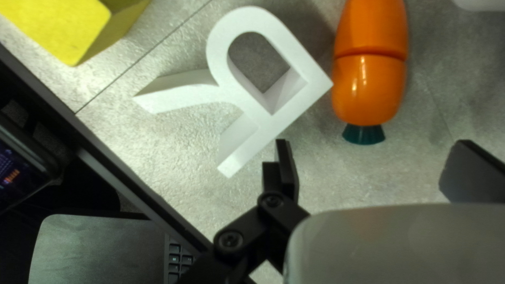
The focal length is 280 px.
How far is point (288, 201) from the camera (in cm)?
10.6
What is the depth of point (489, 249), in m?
0.068
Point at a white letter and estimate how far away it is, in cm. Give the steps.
Position in the image: (307, 71)
Endpoints: (206, 59), (276, 137)
Size in pixels = √((276 - 206)² + (137 - 59)²) = 105 px
True size ≈ 4.4 cm
Depth = focal length · true size / size in pixels = 280 · 4.4 / 105 = 11.7 cm
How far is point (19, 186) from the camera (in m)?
0.174
